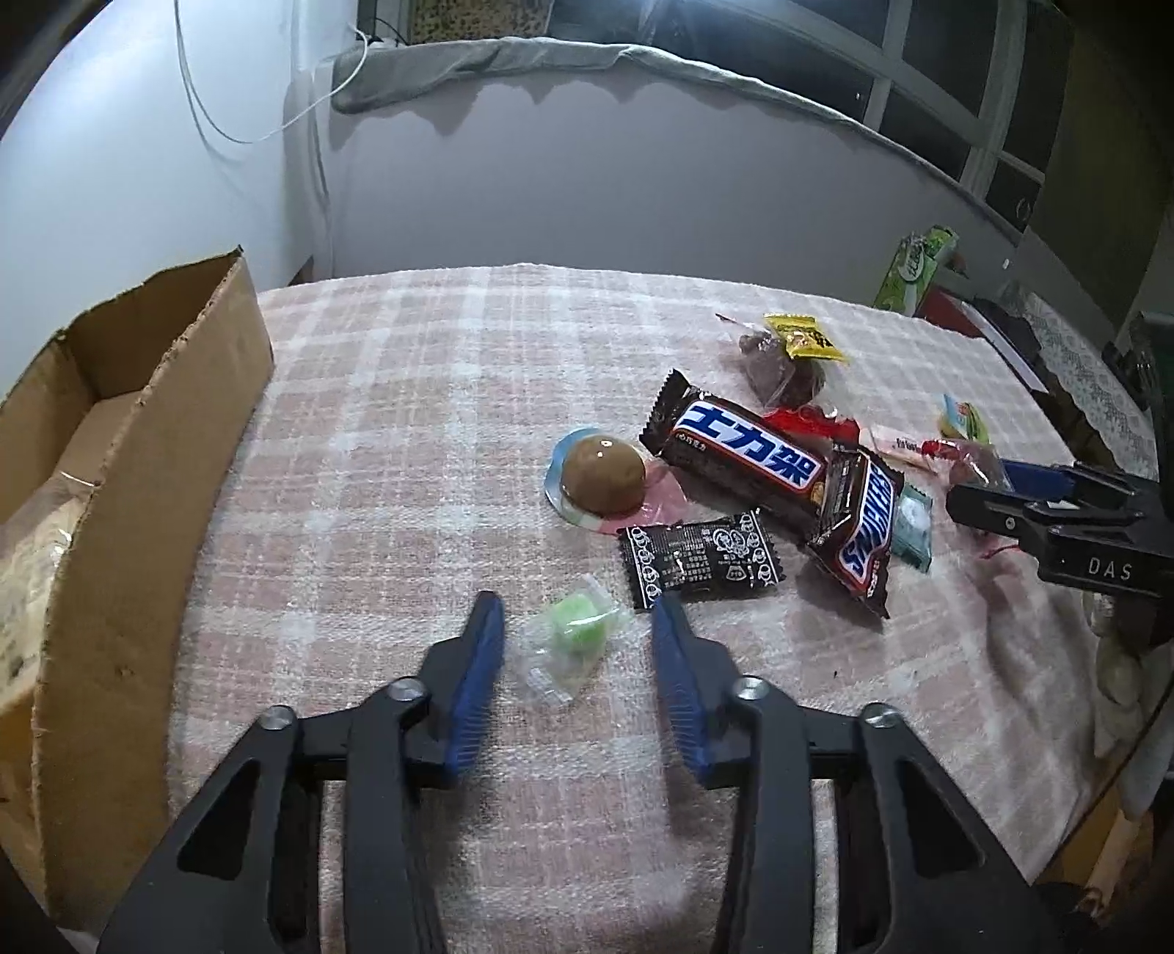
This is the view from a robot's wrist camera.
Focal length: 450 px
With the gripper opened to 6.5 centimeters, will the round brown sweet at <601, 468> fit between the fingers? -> Yes
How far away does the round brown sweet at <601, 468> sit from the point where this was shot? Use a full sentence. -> The round brown sweet at <601, 468> is at a depth of 14.3 centimeters.
